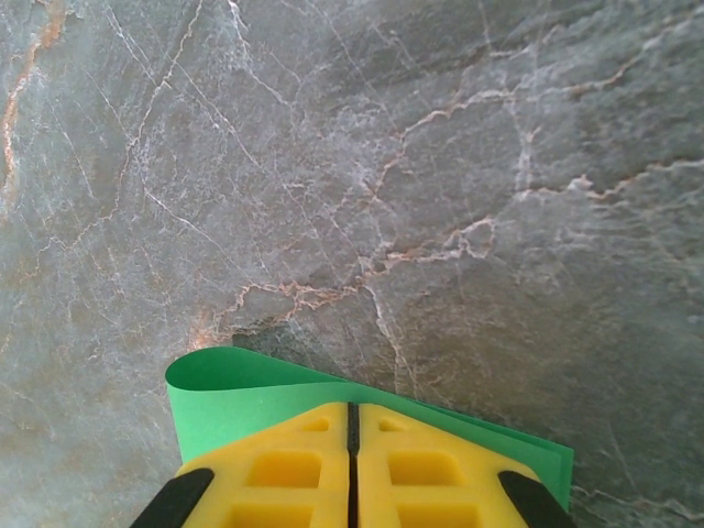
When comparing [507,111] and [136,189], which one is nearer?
[507,111]

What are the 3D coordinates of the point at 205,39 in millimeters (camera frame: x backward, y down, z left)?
(-90, -47, 32)

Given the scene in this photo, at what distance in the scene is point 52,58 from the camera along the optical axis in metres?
0.125

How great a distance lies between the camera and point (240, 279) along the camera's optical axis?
0.104 meters

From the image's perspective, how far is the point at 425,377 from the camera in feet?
0.267

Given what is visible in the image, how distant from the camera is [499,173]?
0.064m

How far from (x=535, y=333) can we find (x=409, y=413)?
29 millimetres

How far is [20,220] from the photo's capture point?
0.550 ft

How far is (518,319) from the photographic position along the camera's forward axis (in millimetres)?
69

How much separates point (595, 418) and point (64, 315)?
7.20 inches

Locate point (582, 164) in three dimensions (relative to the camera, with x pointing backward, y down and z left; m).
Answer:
(-0.058, -0.013, -0.031)

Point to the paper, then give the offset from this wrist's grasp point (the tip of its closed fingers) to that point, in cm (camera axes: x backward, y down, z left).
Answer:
[253, 385], offset (-0.8, -0.6, 2.5)

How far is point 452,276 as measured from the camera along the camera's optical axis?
0.073 metres

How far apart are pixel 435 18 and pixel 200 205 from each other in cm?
6.8

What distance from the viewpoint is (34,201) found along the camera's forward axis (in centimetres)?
15.6

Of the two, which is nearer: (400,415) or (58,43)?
(400,415)

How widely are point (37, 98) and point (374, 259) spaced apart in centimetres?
12.9

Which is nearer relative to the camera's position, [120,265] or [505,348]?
[505,348]
